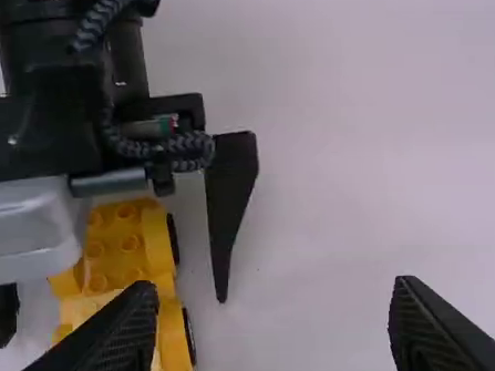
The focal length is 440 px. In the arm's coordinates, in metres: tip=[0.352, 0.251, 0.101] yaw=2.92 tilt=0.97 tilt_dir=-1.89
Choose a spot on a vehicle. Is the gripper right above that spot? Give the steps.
Vehicle: pixel (123, 249)
Going straight down, the gripper lands at: (238, 350)
Gap right in the image ≈ -0.057 m
Gap up in the image ≈ 0.041 m
Image right, in the arm's axes = (cos(yaw), sin(yaw)) = (cos(2.92), sin(2.92)) = (-0.976, 0.220)
Image up, in the arm's axes = (-sin(yaw), cos(yaw)) = (-0.220, -0.976)
Move = gap right · image right + gap up · image up = -0.057 · (-0.976, 0.220) + 0.041 · (-0.220, -0.976) = (0.047, -0.053) m
New position = tip + move = (0.352, 0.251) + (0.047, -0.053) = (0.399, 0.198) m
Distance to move = √(0.047² + (-0.053)²) = 0.071 m
Lined up (within 0.02 m)? 0.071 ≥ 0.02, so no
